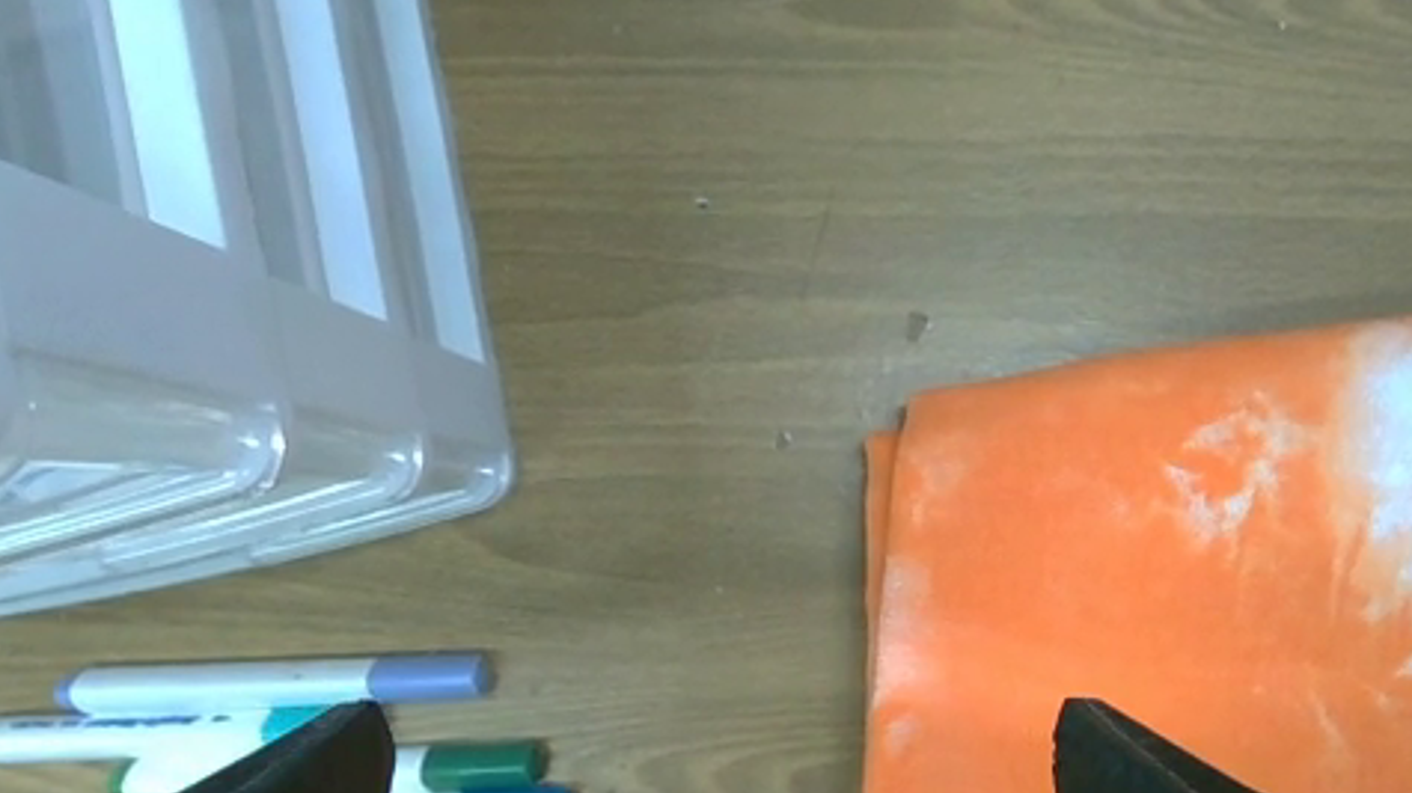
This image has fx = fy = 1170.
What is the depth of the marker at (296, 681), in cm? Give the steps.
Real span ≈ 12.4 cm
Endpoints: (57, 692), (488, 674)
Apparent span = √((488 - 57)² + (692 - 674)²) = 431 px
Depth = focal length × real span / apparent span = 1170 × 12.4 / 431 = 33.7 cm
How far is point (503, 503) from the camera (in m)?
0.325
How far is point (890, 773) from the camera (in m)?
0.288
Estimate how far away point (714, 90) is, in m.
0.316
